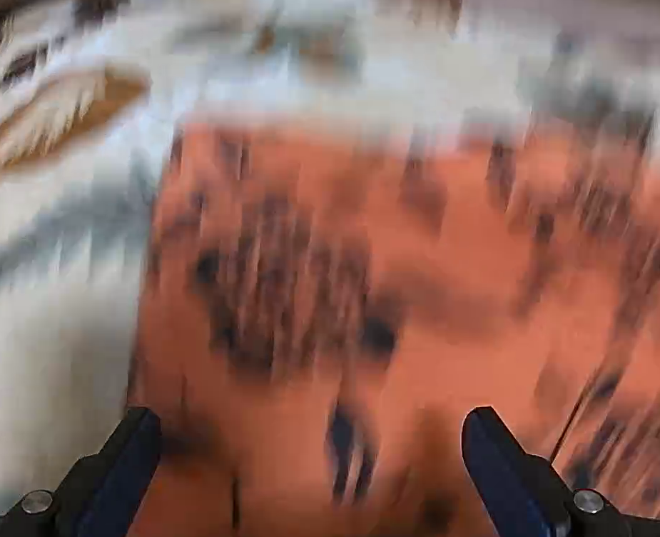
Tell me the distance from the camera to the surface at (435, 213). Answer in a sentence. Measured from the camera, the surface at (435, 213) is 19.6 cm away.
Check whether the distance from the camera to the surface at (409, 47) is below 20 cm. Nope.
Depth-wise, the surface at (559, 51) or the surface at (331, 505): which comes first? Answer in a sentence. Of the surface at (559, 51) and the surface at (331, 505), the one in front from the camera's view is the surface at (331, 505).
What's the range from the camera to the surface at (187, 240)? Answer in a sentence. The depth of the surface at (187, 240) is 16.9 cm.
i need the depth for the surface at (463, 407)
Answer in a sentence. The depth of the surface at (463, 407) is 14.2 cm.
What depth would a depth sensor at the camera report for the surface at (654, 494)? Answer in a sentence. The distance from the camera to the surface at (654, 494) is 11.9 cm.
